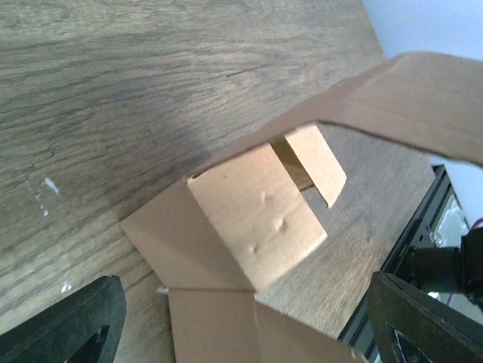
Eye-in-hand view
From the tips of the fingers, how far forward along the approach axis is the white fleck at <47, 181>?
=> 9.6 cm
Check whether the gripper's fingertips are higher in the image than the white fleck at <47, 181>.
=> No
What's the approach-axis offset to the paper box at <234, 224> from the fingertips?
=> 3.5 cm
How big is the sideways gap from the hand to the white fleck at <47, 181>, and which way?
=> Left 12.5 cm
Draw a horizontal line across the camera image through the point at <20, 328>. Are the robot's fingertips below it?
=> No
